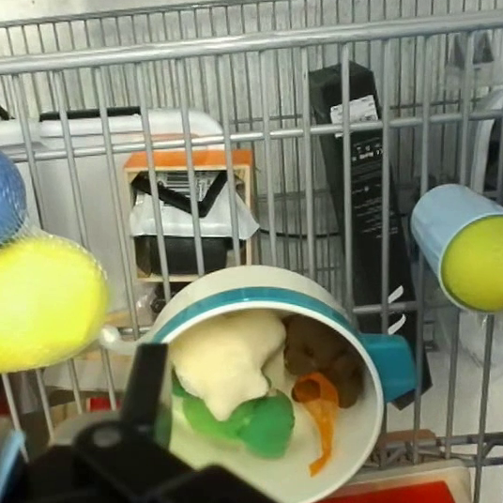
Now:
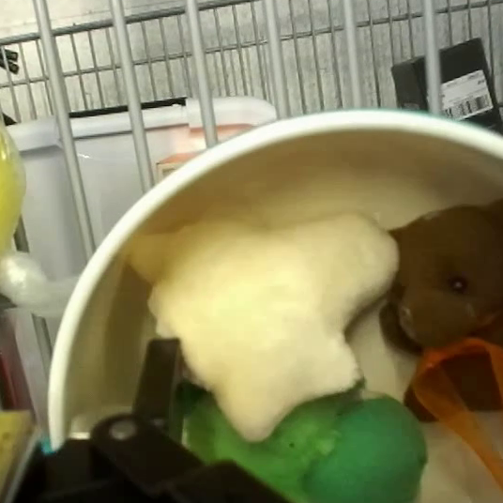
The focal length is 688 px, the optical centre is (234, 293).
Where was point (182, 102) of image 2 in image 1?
[138, 112]
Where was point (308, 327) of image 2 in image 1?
[245, 369]
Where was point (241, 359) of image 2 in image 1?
[214, 383]
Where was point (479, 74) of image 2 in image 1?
[371, 99]
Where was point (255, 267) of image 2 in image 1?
[222, 341]
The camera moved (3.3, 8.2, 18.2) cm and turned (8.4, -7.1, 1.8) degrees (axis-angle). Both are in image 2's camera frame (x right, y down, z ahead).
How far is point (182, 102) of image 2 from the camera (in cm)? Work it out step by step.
Same point in image 1: (138, 112)
Lens distortion: small
With the camera's turn undone = (138, 112) rotated by (-8.4, 7.1, -1.8) degrees = (222, 220)
Parallax in y = 220 − 102 = 118 px
Pixels from centre = 220 − 293 = -73 px
Depth = (focal length × move down − pixels from centre × move ahead) / parallax = (688 × 8.2 − (-73) × 18.2) / 118 = (5641.6 − (-1328.6)) / 118 = 6970.2 / 118 = 59.1 cm
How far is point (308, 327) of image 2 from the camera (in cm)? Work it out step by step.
Same point in image 1: (245, 369)
Lens distortion: small
With the camera's turn undone = (245, 369) rotated by (-8.4, 7.1, -1.8) degrees = (337, 473)
Parallax in y = 473 − 327 = 146 px
Pixels from centre = 473 − 293 = 180 px
Depth = (focal length × move down − pixels from centre × move ahead) / parallax = (688 × 8.2 − 180 × 18.2) / 146 = (5641.6 − 3276) / 146 = 2365.6 / 146 = 16.2 cm
